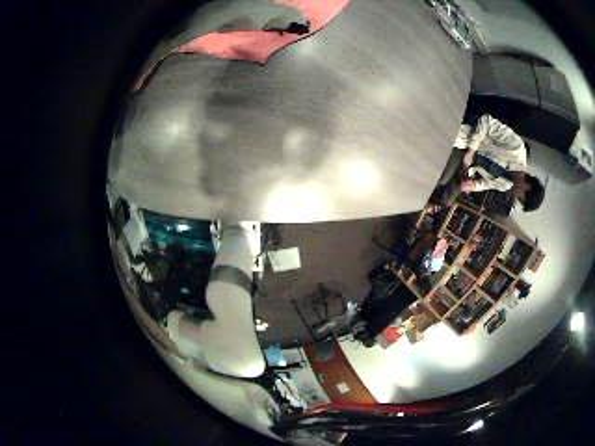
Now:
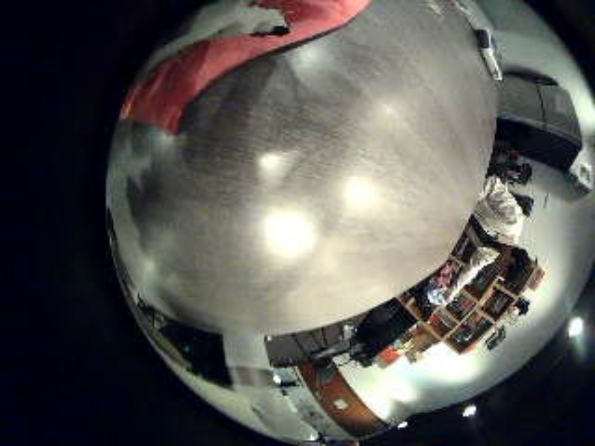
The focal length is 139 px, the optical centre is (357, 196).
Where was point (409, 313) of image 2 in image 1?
[409, 290]
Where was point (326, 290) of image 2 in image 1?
[299, 172]
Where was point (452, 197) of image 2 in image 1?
[405, 129]
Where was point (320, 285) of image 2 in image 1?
[295, 165]
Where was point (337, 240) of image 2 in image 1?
[305, 130]
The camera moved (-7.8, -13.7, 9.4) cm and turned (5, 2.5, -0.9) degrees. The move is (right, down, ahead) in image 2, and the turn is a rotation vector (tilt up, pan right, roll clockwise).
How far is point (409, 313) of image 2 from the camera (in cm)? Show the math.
Match in image 1: (409, 290)
Lens distortion: too large to triangulate
Depth by eye: about 163.0 cm
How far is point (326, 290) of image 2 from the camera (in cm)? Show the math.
Match in image 1: (299, 172)
Lens distortion: too large to triangulate
Depth by eye: about 14.6 cm
